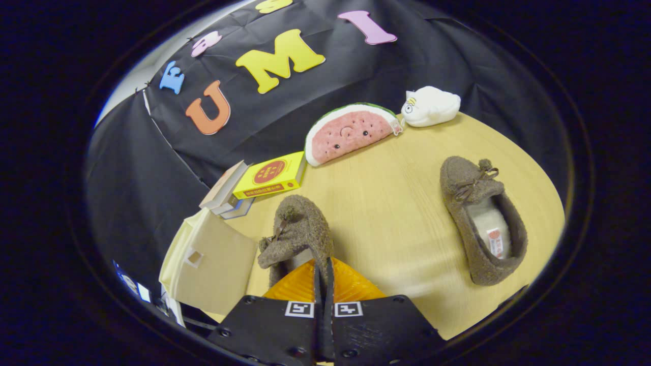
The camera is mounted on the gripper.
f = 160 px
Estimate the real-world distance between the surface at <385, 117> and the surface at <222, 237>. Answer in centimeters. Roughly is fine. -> Around 54 cm.
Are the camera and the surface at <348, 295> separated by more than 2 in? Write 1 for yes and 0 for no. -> 1
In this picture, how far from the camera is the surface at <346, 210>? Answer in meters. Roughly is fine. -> Close to 0.33 m.
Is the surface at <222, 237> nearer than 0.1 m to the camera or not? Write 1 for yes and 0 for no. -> 0
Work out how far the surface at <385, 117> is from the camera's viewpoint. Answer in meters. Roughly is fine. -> Somewhere near 0.41 m.
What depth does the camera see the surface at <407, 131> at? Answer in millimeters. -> I'd estimate 449 mm.
